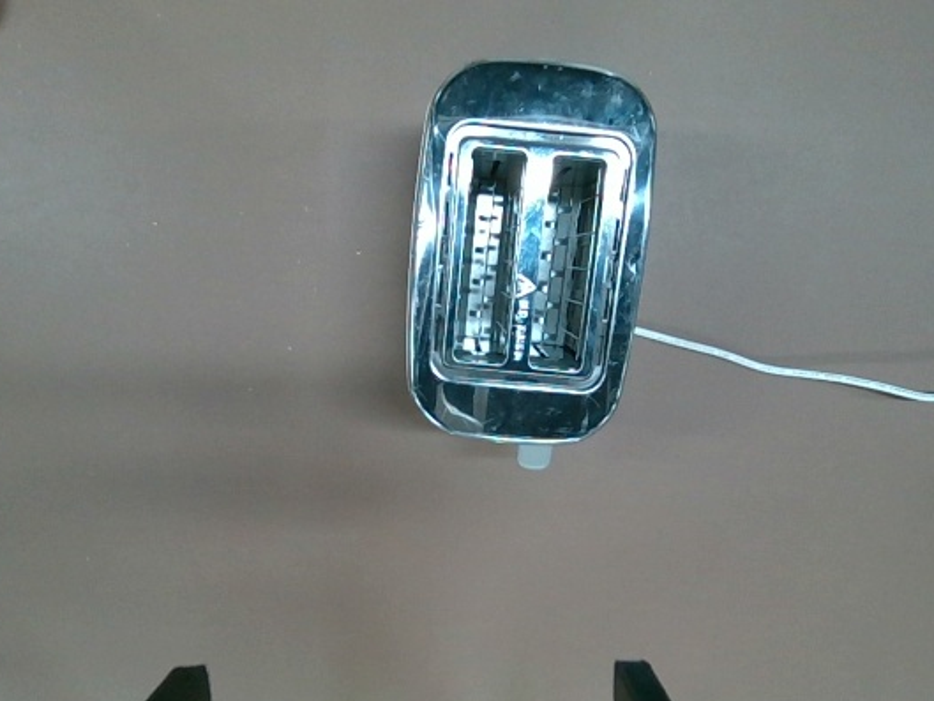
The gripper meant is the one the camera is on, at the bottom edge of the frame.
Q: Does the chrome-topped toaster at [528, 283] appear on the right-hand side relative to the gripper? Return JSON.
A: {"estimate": true}
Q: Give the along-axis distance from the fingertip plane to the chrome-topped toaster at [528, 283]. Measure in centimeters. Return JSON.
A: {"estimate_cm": 31}
